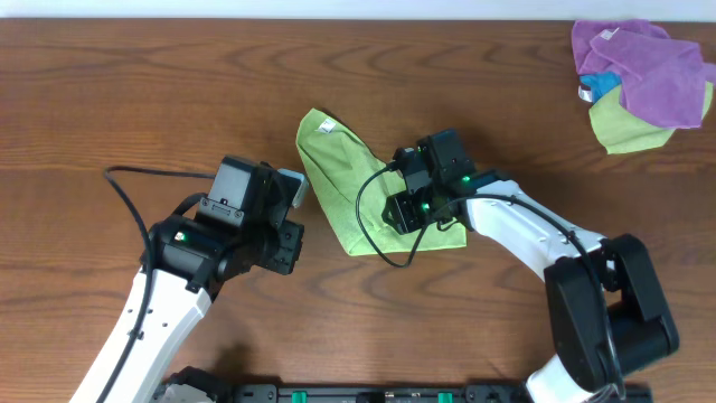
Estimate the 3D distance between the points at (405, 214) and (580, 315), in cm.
37.7
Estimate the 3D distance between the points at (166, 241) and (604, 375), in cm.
41.7
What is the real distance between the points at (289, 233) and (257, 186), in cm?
10.8
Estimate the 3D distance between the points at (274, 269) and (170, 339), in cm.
20.9
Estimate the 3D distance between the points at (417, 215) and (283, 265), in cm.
25.0
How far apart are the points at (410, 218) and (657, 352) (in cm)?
40.3
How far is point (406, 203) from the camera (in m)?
0.801
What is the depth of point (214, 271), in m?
0.480
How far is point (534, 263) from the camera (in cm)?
53.4
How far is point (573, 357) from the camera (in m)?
0.476
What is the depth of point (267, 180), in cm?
56.6
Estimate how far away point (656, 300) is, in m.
0.459
